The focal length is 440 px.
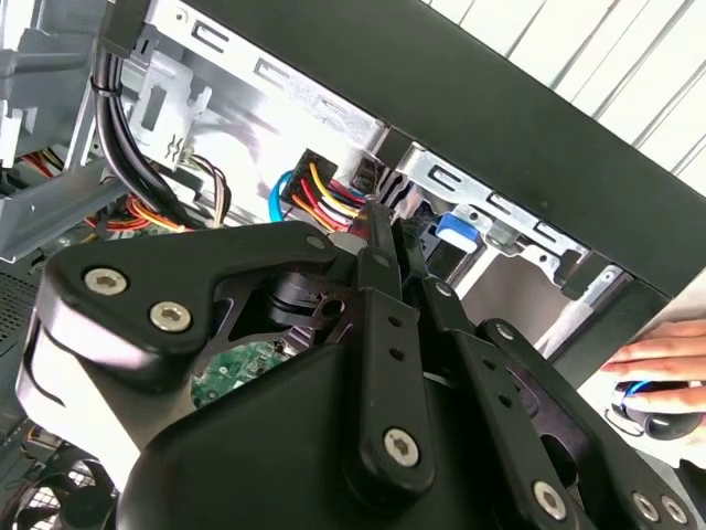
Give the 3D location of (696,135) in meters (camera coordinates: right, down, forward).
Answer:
(0.250, -0.092, 0.313)

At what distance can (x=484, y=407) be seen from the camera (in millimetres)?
80

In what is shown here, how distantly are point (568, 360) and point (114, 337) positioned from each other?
0.177m

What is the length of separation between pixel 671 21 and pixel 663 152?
8.7 centimetres

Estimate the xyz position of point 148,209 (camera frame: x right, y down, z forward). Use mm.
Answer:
(-113, -29, 240)

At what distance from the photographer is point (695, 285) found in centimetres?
36.4

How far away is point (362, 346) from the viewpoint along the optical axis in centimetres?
8.1

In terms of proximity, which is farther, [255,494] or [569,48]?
[569,48]

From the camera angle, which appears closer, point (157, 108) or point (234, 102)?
point (157, 108)

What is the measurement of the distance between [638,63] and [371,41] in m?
0.257

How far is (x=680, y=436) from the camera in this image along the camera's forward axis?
368 millimetres

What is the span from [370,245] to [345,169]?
202mm

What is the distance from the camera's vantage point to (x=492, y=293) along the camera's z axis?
0.289 meters

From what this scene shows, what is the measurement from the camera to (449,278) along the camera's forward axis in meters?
0.192

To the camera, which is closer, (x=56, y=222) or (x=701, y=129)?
(x=56, y=222)

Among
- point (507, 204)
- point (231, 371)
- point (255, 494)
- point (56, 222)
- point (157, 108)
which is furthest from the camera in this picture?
point (231, 371)

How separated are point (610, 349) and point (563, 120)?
99 mm

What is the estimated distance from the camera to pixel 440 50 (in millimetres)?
135

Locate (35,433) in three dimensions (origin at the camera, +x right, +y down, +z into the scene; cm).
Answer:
(-25.7, 13.9, 35.1)

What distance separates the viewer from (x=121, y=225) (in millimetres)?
302

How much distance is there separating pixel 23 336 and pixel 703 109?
19.47 inches

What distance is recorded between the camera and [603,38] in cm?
28.9

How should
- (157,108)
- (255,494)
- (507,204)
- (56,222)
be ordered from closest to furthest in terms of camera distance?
(255,494), (507,204), (56,222), (157,108)
